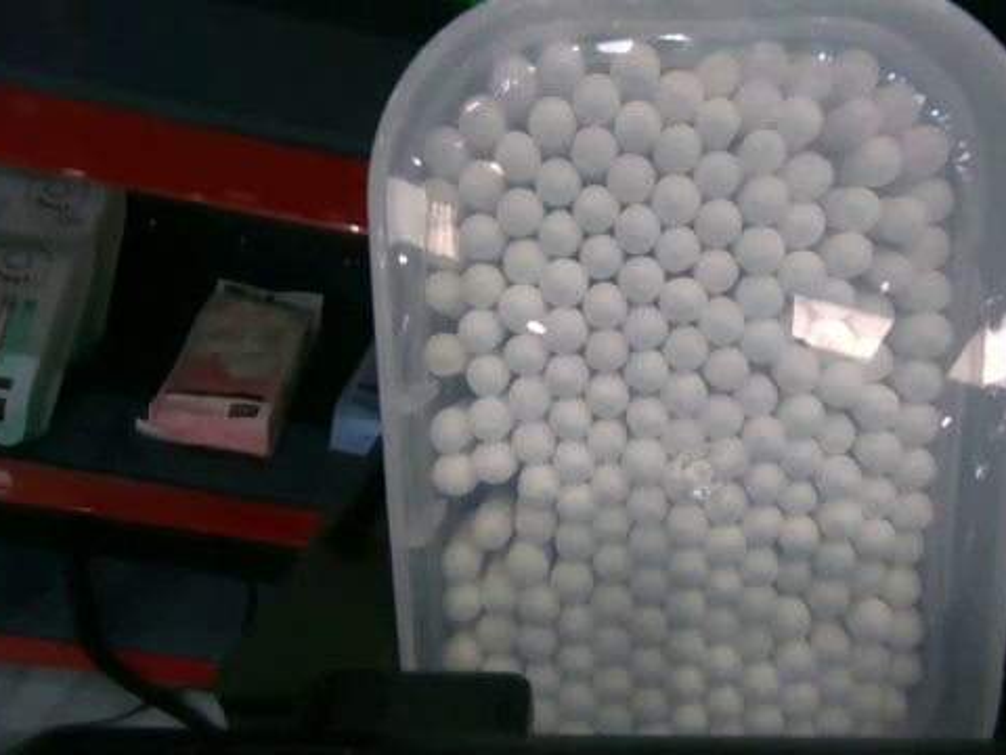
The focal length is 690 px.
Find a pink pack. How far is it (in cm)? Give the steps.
Pixel: (231, 368)
Edge pixels: (183, 346), (293, 387)
Apparent size = √((293 − 183)² + (387 − 346)²) = 117 px
Physical size ≈ 12.4 cm
Depth = focal length × physical size / apparent size = 690 × 12.4 / 117 = 73.1 cm
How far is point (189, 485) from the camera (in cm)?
64.8
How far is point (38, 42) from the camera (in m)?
0.354
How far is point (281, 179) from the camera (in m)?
0.352
